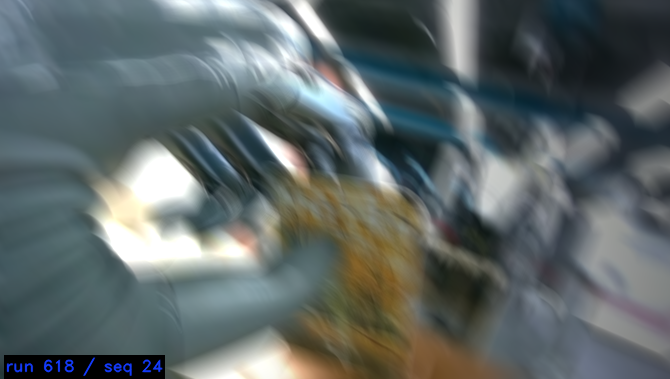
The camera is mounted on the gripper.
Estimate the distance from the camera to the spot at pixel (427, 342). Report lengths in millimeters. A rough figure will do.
It's about 234 millimeters away.
